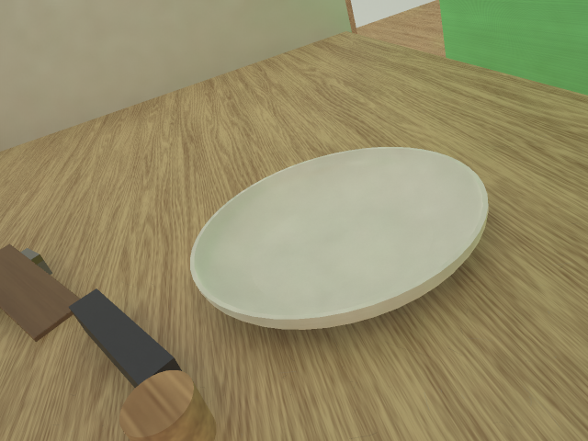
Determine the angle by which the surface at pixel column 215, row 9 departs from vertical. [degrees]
0
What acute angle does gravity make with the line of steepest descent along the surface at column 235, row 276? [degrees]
70
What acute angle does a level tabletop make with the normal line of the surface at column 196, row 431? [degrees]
0
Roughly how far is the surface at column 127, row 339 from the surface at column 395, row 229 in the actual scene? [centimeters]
19.0
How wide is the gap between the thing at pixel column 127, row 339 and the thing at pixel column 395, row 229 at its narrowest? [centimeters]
3.8
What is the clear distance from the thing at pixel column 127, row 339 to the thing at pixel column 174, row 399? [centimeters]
0.5
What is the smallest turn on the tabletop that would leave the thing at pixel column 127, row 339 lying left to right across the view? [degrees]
47
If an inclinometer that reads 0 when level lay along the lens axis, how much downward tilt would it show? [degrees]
29
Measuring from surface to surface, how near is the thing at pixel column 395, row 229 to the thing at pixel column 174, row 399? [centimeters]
4.5
